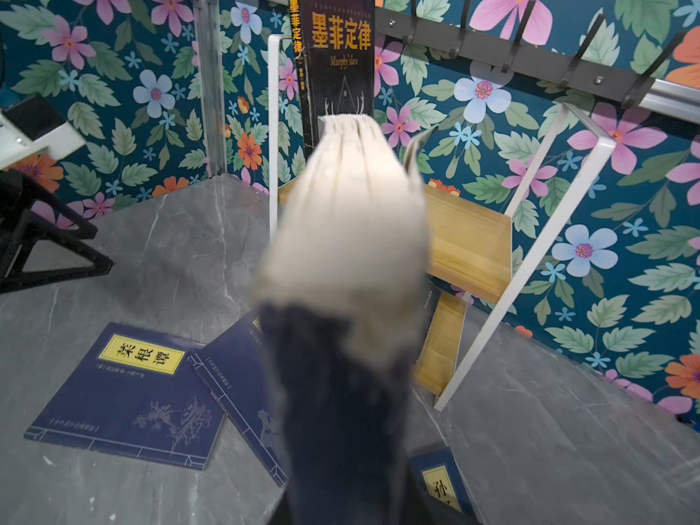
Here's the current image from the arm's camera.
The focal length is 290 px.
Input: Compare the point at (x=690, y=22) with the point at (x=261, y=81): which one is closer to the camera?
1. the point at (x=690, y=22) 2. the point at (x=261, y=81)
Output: 1
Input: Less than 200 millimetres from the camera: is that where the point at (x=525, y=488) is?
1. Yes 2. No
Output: 2
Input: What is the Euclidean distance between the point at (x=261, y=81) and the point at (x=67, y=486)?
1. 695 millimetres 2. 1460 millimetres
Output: 1
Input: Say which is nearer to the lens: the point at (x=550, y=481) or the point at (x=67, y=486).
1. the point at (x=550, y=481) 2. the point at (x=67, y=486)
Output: 2
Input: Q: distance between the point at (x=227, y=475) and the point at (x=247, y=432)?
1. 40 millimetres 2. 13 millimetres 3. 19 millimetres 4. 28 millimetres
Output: 1
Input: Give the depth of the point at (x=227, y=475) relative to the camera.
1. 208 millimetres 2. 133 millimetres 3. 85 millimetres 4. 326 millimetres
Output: 4
